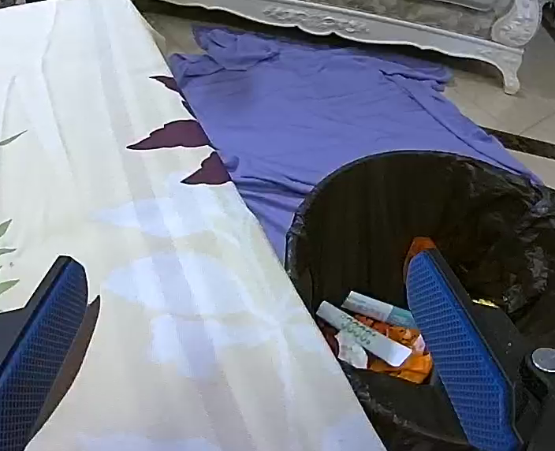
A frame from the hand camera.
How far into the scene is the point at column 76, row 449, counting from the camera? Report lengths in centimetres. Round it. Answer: 16 cm.
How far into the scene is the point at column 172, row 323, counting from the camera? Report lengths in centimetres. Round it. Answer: 20 cm.
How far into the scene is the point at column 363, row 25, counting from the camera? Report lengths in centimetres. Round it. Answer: 159 cm.
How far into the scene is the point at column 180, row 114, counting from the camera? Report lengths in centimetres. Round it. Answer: 30 cm.
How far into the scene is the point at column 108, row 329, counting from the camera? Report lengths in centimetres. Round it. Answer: 19 cm.
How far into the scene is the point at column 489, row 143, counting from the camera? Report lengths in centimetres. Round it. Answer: 140 cm.
